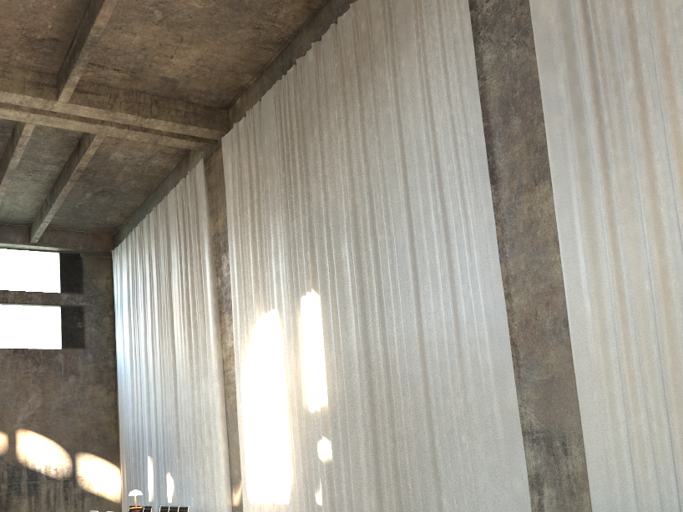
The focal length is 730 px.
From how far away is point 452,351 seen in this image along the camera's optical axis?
31.1 feet

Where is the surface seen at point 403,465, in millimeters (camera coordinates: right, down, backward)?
(881, 2956, -10101)

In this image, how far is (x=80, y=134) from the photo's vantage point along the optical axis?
1719cm

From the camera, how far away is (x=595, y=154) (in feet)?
25.9

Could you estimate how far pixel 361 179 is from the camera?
11.7m

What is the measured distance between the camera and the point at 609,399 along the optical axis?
742 cm

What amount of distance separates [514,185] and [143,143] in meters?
11.3

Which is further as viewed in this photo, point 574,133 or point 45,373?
point 45,373

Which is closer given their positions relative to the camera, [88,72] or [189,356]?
[88,72]

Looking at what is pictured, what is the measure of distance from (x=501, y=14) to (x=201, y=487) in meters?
11.6

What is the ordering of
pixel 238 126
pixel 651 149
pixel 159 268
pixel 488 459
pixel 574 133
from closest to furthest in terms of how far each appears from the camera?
1. pixel 651 149
2. pixel 574 133
3. pixel 488 459
4. pixel 238 126
5. pixel 159 268

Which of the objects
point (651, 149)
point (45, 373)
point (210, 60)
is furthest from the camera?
point (45, 373)

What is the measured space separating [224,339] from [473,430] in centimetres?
820

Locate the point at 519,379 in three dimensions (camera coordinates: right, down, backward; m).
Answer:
(2.13, 1.48, -8.70)

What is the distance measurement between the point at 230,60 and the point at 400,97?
5132 millimetres

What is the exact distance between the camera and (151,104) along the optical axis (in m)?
15.7

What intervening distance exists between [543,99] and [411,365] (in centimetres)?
386

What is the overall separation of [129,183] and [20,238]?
15.8 feet

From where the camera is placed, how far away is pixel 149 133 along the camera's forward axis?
16.3 m

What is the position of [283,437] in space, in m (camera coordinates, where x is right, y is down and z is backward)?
(-1.06, 3.32, -13.15)

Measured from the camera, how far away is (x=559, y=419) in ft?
26.7

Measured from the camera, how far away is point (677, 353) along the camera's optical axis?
6893 millimetres

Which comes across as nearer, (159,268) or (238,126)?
(238,126)
